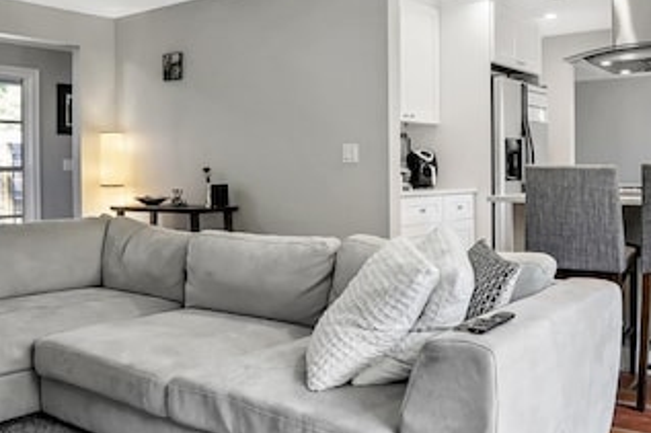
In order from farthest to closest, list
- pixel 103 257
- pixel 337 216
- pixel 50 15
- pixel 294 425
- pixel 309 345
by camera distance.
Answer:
pixel 50 15 > pixel 337 216 > pixel 103 257 > pixel 309 345 > pixel 294 425

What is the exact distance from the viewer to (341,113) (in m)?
4.69

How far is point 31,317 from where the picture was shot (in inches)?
123

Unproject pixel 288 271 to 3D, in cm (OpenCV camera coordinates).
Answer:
(-14, 22, 290)

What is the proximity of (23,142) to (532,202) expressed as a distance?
18.2ft

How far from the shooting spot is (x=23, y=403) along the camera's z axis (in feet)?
9.34

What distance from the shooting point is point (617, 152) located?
735cm

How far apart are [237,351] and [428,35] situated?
356 cm

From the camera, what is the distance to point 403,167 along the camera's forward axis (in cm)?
532

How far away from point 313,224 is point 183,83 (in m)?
1.79

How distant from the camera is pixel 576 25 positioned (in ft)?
20.7

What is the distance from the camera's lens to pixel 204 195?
5706 millimetres

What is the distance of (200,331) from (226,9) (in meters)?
3.38

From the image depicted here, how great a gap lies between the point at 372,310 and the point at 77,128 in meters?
4.97

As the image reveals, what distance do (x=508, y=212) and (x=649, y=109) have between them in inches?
114

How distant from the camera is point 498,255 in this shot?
223 centimetres

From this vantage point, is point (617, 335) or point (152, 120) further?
point (152, 120)

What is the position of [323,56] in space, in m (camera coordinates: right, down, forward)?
(-0.01, -1.11, 4.76)

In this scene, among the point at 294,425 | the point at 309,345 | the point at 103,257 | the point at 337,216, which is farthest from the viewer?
the point at 337,216

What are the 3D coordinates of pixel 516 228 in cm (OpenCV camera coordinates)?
(109, 7, 388)

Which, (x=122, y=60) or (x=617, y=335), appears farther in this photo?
(x=122, y=60)

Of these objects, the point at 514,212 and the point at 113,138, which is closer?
the point at 514,212

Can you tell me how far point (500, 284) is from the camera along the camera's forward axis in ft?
6.70
